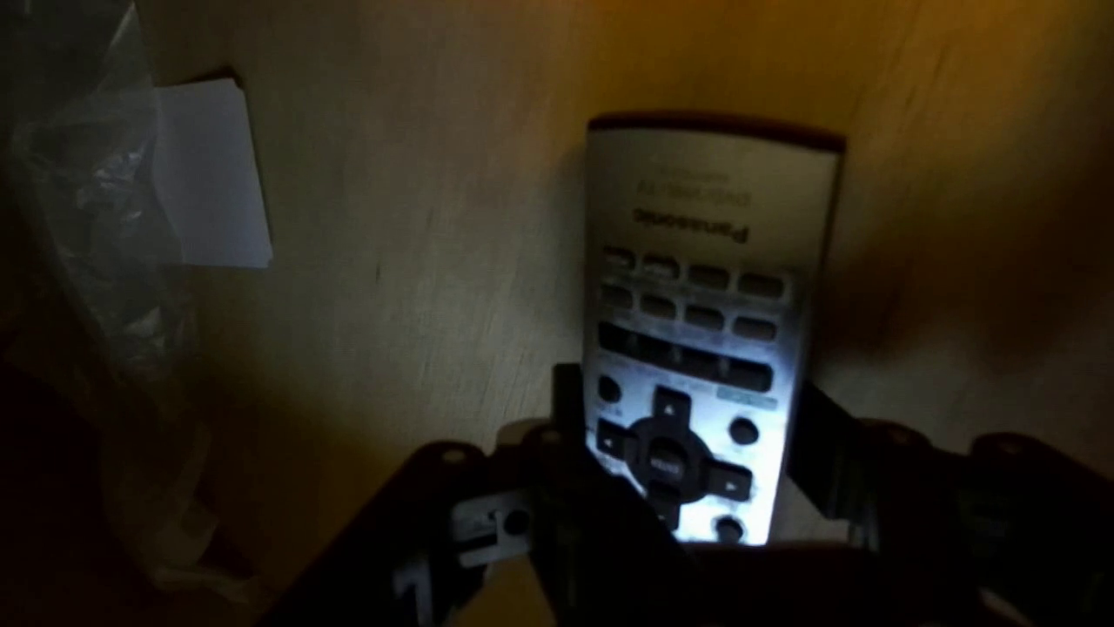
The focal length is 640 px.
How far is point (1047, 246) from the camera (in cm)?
13.1
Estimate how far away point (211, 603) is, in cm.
26.3
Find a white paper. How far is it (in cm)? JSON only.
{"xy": [212, 174], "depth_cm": 21.0}
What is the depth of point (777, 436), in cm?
12.8
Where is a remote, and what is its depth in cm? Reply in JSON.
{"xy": [695, 244], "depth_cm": 12.3}
